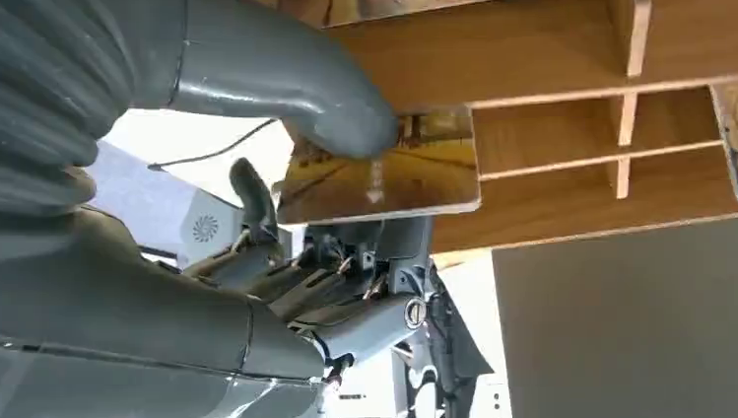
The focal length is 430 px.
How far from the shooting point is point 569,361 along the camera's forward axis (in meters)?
0.245

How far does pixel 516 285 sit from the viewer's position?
0.917 ft

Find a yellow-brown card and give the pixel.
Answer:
(405,172)

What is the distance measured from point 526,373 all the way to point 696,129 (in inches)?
6.67

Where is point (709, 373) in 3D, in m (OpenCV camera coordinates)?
(0.187, 0.090, 0.222)

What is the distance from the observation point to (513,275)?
0.284 metres

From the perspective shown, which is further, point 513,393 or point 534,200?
point 513,393

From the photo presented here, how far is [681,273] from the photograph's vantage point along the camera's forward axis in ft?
0.835

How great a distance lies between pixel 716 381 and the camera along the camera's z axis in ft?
0.719

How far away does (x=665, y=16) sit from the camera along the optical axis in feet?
0.375

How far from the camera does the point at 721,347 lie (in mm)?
227

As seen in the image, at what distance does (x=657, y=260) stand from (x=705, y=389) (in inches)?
3.09

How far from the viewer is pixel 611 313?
25.4cm

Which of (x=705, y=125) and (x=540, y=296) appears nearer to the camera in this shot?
(x=705, y=125)

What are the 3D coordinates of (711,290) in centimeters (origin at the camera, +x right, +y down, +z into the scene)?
(20.7, 4.9, 24.4)

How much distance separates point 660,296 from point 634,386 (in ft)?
0.195

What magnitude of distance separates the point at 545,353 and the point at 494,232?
0.418 feet
